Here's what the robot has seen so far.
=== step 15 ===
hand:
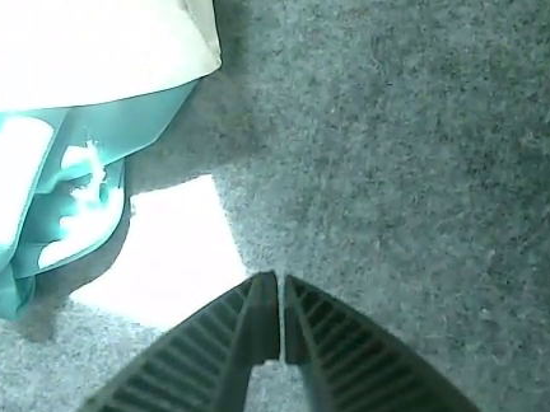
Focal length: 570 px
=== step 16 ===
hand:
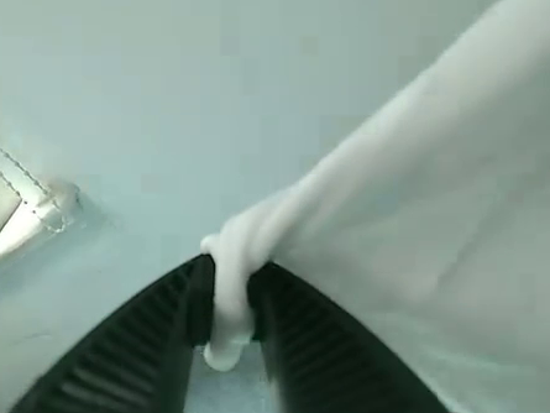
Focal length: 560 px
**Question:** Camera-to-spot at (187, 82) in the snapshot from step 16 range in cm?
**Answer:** 55.4 centimeters

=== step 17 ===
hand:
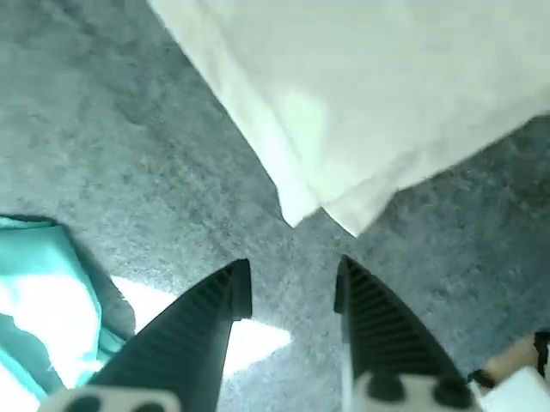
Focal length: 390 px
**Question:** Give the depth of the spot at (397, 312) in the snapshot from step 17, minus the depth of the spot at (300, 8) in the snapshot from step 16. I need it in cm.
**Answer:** -40.5 centimeters

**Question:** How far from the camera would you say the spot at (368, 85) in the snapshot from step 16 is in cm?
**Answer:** 56.4 centimeters

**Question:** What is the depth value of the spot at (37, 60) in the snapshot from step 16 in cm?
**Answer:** 52.9 centimeters

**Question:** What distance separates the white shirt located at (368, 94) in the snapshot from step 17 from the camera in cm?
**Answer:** 18.7 centimeters

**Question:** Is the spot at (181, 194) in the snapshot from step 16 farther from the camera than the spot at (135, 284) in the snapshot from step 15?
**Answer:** yes

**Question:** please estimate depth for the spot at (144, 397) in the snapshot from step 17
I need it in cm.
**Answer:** 7.4 centimeters

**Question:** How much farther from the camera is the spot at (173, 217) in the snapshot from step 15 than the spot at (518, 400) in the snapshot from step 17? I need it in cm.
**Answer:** 8.1 centimeters

